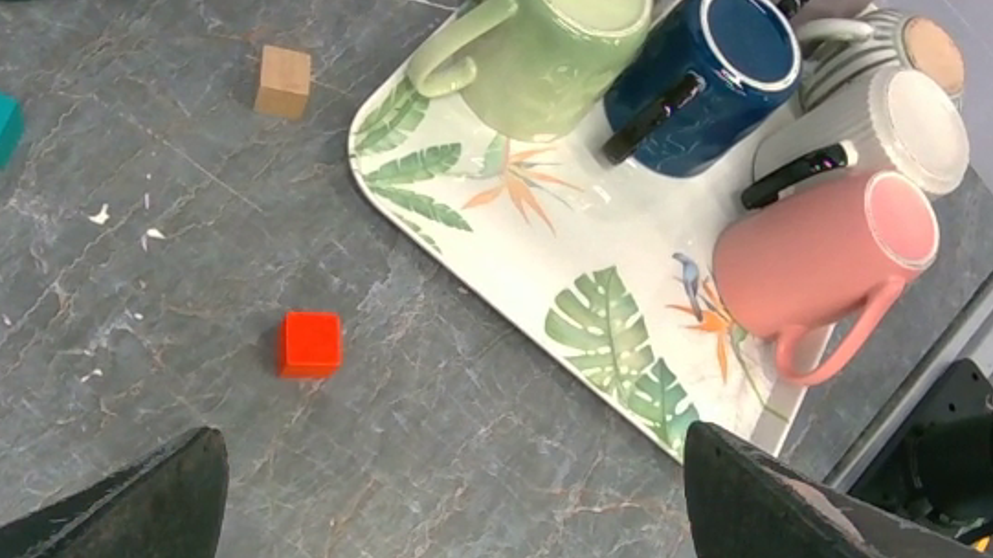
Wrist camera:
Operator: Suppose you tipped the photo onto its side so its top edge faced right. Which of the blue mug @ (705, 83) or the pink mug @ (825, 254) would sit nearer the left edge?
A) the pink mug
B) the blue mug
Robot: A)
Operator: Suppose the arm on whichever side of the frame is closer handles the pink mug @ (825, 254). Is that the right-side arm?
A) no
B) yes
Robot: B)
Operator: If you covered the half of the photo that does show the blue mug @ (705, 83), which half would stay visible, right or left?
A) right
B) left
Robot: B)
